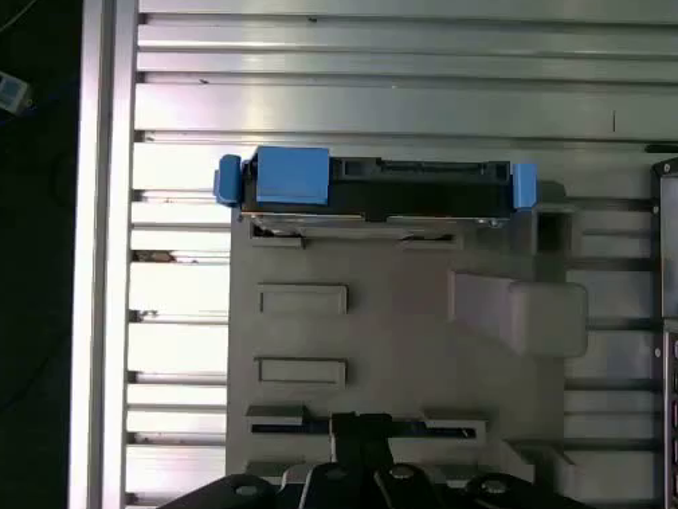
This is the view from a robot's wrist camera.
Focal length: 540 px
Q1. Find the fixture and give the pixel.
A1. (407,349)

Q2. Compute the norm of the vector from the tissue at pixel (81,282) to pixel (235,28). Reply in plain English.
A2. This photo doesn't show any tissue.

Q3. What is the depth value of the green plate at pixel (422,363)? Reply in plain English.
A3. I can't answer that: there isn't a green plate in the photo.

